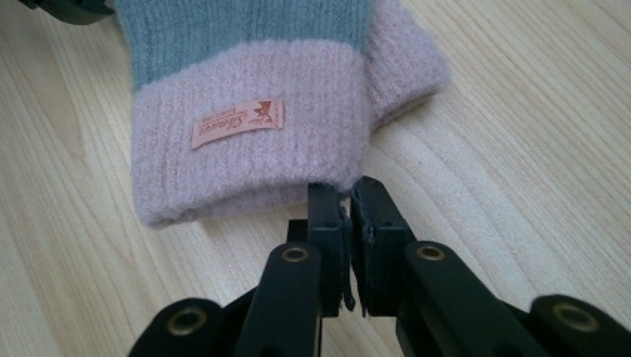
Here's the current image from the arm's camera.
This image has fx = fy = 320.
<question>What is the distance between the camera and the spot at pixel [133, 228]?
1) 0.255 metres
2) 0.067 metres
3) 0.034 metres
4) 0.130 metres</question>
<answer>4</answer>
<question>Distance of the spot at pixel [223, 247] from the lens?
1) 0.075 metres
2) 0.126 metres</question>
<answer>2</answer>
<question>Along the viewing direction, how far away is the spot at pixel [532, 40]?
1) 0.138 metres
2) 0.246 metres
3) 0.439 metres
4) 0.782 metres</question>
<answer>1</answer>
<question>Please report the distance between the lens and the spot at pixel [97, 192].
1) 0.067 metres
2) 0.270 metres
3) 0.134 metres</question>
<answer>3</answer>
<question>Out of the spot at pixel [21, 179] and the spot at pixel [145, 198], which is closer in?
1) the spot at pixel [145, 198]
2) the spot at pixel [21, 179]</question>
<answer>1</answer>
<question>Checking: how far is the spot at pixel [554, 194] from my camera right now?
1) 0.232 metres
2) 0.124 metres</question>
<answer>2</answer>
